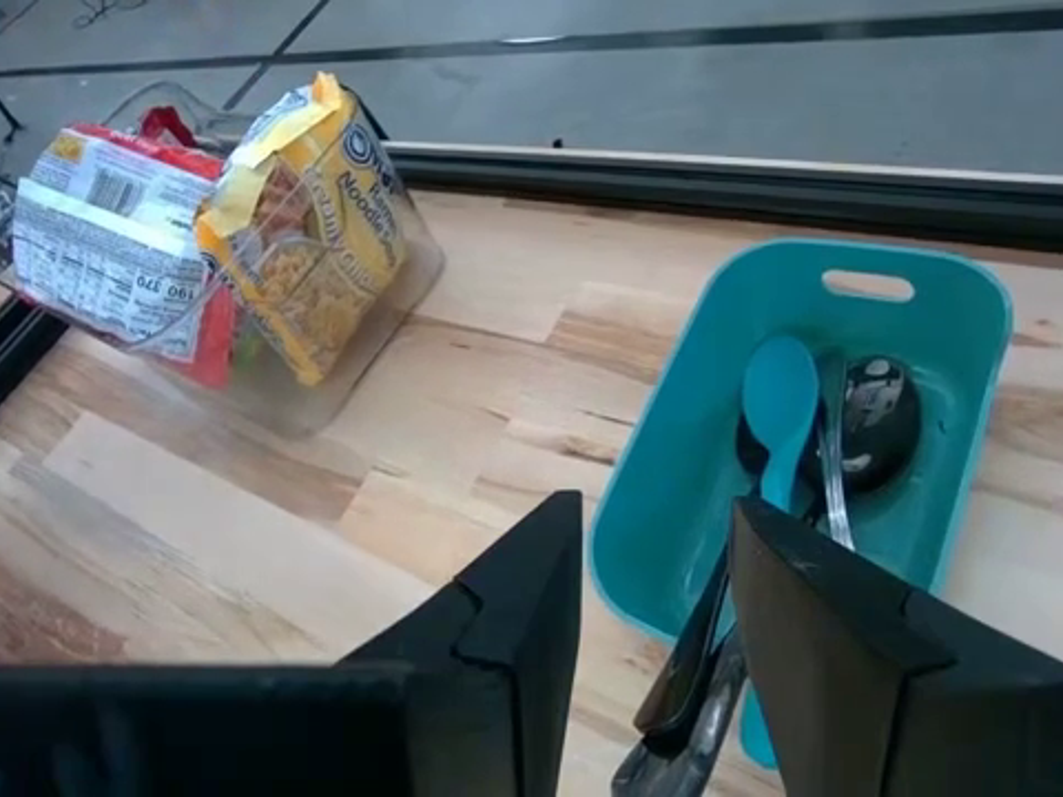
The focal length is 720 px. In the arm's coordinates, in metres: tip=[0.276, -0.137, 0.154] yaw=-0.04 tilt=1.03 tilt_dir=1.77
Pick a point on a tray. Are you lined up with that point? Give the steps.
Tray: at (946, 311)
Where the gripper would land if lowered straight down: (811, 736)
Gap right in the picture ~ 0.075 m
Gap up in the picture ~ 0.129 m
Picture right, in the arm's axes = (cos(yaw), sin(yaw)) = (cos(-0.04), sin(-0.04)) = (0.999, -0.040)
Picture up, in the arm's axes = (-sin(yaw), cos(yaw)) = (0.040, 0.999)
Move = gap right * picture right + gap up * picture up = 0.075 * (0.999, -0.040) + 0.129 * (0.040, 0.999) = (0.080, 0.126) m
Target = tip + move = (0.276, -0.137) + (0.080, 0.126) = (0.356, -0.011) m
Length of the move = sqrt(0.080**2 + 0.126**2) = 0.149 m
Lined up (within 0.02 m)? 0.149 >= 0.02, so no
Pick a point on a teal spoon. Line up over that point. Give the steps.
Teal spoon: at (782, 421)
Where the gripper would land if lowered straight down: (811, 736)
Gap right in the picture ~ 0.011 m (measured parallel to the ground, though from here the point appears left of the landing spot)
Gap up in the picture ~ 0.107 m
Picture right, in the arm's axes = (cos(yaw), sin(yaw)) = (cos(-0.04), sin(-0.04)) = (0.999, -0.040)
Picture up, in the arm's axes = (-sin(yaw), cos(yaw)) = (0.040, 0.999)
Move = gap right * picture right + gap up * picture up = 0.011 * (0.999, -0.040) + 0.107 * (0.040, 0.999) = (0.015, 0.106) m
Target = tip + move = (0.276, -0.137) + (0.015, 0.106) = (0.291, -0.031) m
Length of the move = sqrt(0.015**2 + 0.106**2) = 0.107 m
Lined up already (within 0.02 m)? 0.107 >= 0.02, so no
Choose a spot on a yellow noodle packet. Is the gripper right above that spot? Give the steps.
Yellow noodle packet: at (315, 211)
Where the gripper would land if lowered straight down: (811, 736)
Gap right in the picture ~ -0.183 m
Gap up in the picture ~ 0.229 m
Picture right, in the arm's axes = (cos(yaw), sin(yaw)) = (cos(-0.04), sin(-0.04)) = (0.999, -0.040)
Picture up, in the arm's axes = (-sin(yaw), cos(yaw)) = (0.040, 0.999)
Move = gap right * picture right + gap up * picture up = -0.183 * (0.999, -0.040) + 0.229 * (0.040, 0.999) = (-0.174, 0.236) m
Target = tip + move = (0.276, -0.137) + (-0.174, 0.236) = (0.102, 0.099) m
Length of the move = sqrt((-0.174)**2 + 0.236**2) = 0.293 m
Lined up (within 0.02 m)? 0.293 >= 0.02, so no
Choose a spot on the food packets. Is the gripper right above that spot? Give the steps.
Food packets: at (116, 233)
Where the gripper would land if lowered straight down: (811, 736)
Gap right in the picture ~ -0.284 m
Gap up in the picture ~ 0.228 m
Picture right, in the arm's axes = (cos(yaw), sin(yaw)) = (cos(-0.04), sin(-0.04)) = (0.999, -0.040)
Picture up, in the arm's axes = (-sin(yaw), cos(yaw)) = (0.040, 0.999)
Move = gap right * picture right + gap up * picture up = -0.284 * (0.999, -0.040) + 0.228 * (0.040, 0.999) = (-0.275, 0.239) m
Target = tip + move = (0.276, -0.137) + (-0.275, 0.239) = (0.001, 0.102) m
Length of the move = sqrt((-0.275)**2 + 0.239**2) = 0.364 m
Lined up (within 0.02 m)? 0.364 >= 0.02, so no
